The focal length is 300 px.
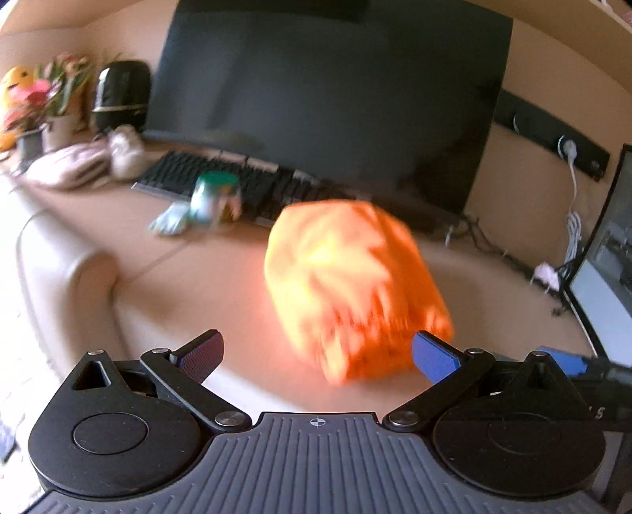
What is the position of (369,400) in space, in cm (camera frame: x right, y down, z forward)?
(5.5, 13.8, 27.7)

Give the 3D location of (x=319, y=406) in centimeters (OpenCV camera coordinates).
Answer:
(0.4, 13.8, 26.6)

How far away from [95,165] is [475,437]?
0.899m

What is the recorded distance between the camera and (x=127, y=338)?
29.5 centimetres

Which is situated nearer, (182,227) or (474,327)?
(474,327)

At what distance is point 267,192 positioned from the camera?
52.8 cm

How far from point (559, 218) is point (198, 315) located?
2.550 ft

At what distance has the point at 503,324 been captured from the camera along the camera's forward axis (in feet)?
1.362

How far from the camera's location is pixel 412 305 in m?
0.310

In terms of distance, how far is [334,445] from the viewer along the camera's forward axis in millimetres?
53

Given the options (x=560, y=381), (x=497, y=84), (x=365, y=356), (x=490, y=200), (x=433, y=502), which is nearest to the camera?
(x=433, y=502)

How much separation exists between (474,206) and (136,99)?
109.2cm

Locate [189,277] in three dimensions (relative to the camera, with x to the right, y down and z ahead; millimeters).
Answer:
(-177, 20, 396)

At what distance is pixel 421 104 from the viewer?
1.373ft

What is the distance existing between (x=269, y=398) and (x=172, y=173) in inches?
21.46

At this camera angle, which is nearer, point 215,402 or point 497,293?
point 215,402

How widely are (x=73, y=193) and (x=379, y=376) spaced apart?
774 millimetres

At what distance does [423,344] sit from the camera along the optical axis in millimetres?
124

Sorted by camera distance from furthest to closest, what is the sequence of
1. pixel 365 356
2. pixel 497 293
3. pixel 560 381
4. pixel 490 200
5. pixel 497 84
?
pixel 490 200
pixel 497 293
pixel 497 84
pixel 365 356
pixel 560 381

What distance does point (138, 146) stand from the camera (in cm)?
67.1

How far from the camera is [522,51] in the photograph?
40.9 cm

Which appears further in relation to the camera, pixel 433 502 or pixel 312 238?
pixel 312 238

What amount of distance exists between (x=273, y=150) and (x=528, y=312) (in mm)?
583
